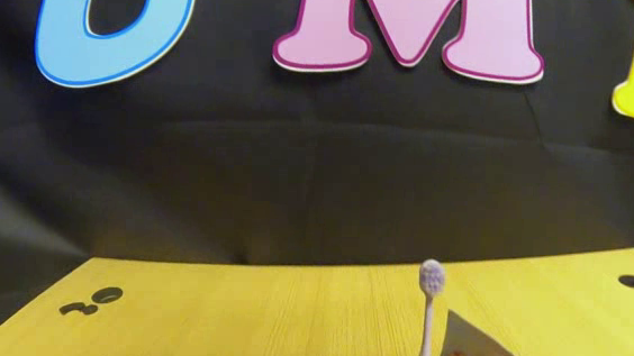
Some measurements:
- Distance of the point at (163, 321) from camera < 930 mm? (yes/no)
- yes
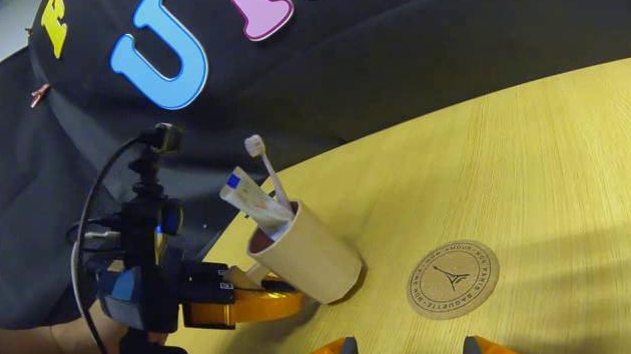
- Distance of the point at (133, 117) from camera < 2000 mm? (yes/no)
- yes
